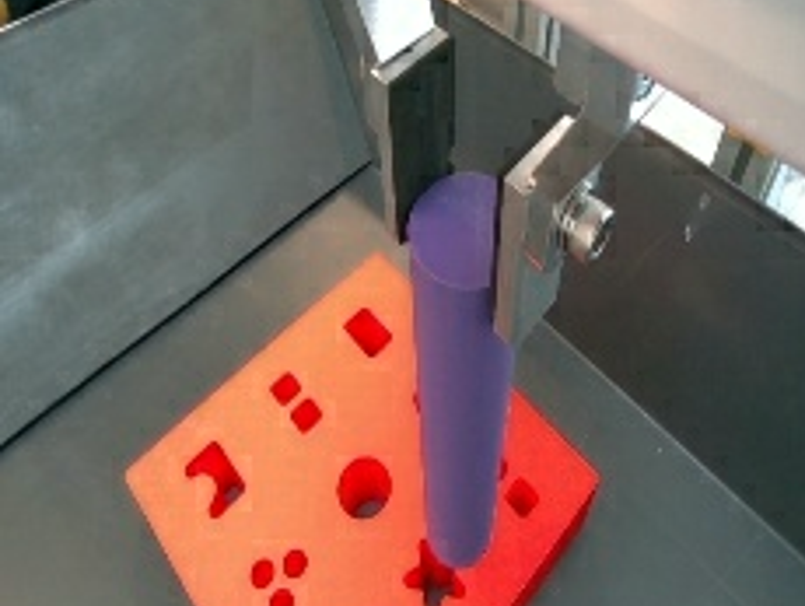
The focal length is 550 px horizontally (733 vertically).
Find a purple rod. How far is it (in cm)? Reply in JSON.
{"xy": [463, 373], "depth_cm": 16.2}
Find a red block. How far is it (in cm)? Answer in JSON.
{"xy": [288, 506], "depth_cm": 35.4}
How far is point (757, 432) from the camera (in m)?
0.385
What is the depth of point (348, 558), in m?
0.338
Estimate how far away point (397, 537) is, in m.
0.344
